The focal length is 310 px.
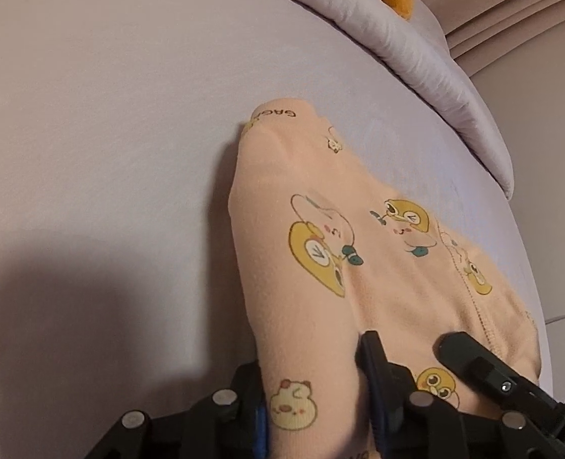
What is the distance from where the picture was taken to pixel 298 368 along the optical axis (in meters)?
0.082

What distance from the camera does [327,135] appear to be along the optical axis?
0.205 metres

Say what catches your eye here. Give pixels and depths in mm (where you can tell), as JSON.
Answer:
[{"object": "small peach garment", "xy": [352, 260]}, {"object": "rolled lilac duvet", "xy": [377, 18], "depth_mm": 364}, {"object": "lilac bed sheet", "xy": [75, 133]}]

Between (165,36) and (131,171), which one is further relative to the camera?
(165,36)

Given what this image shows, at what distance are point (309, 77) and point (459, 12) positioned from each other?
119.6cm

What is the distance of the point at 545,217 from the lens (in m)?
0.811

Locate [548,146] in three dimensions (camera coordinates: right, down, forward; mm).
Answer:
(974, -355, 820)

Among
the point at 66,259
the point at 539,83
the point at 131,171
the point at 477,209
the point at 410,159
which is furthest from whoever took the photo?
the point at 539,83

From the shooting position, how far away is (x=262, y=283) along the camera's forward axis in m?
0.101

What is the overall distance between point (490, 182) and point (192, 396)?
2.400 feet

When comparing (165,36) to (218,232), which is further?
(165,36)

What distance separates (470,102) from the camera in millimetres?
488

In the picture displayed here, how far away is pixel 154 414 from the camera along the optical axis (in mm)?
90

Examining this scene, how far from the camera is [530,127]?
0.882 meters

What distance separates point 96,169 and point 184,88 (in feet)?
0.254

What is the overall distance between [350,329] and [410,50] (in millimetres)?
474

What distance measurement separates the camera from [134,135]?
13.3 centimetres

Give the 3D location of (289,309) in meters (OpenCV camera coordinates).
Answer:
(0.002, 0.024, 0.094)
